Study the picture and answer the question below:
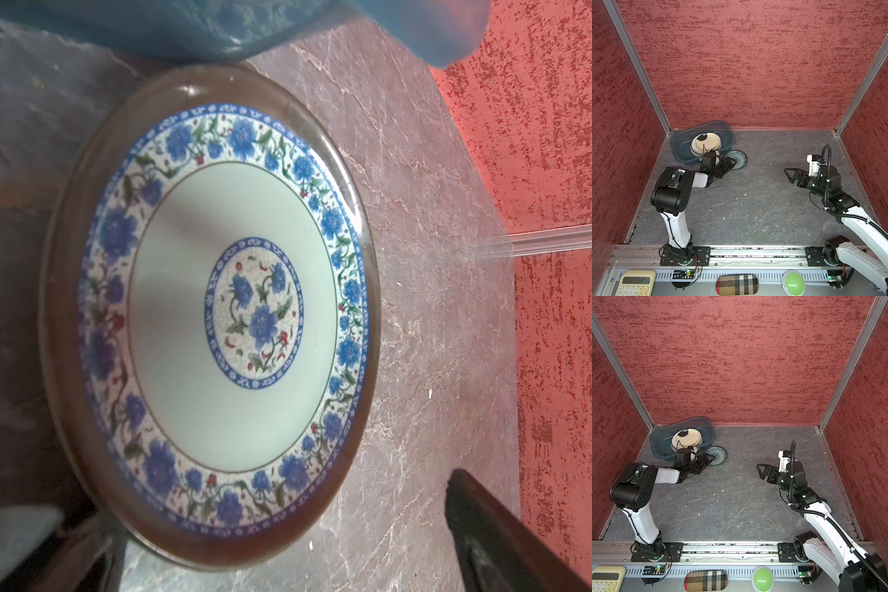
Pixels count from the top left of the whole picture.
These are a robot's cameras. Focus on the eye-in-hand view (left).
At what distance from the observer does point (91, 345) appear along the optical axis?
8.5 centimetres

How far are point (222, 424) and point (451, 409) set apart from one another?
281mm

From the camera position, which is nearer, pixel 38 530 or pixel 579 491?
pixel 38 530

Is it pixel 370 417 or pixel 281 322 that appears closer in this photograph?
pixel 281 322

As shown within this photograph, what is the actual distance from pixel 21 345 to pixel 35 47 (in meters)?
0.067

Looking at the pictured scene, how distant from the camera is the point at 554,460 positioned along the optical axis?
65.0cm

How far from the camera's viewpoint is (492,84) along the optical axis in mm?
392

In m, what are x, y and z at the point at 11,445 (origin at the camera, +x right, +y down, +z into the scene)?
(-0.062, 0.030, 0.078)

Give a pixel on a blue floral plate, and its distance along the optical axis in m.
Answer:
(230, 314), 0.127 m

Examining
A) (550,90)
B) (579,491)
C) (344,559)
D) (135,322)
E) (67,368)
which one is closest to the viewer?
(67,368)

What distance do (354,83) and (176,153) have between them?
0.508ft

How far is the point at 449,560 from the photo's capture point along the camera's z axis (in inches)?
12.24

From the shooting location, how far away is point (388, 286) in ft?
0.789

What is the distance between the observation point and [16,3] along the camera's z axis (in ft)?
0.251

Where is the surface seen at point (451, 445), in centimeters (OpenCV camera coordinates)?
(14.2, 12.7, 33.2)

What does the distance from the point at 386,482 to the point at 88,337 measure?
200 mm

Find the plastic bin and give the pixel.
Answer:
(168, 21)

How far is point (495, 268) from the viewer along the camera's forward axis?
1.771ft

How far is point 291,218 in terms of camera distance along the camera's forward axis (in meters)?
0.151
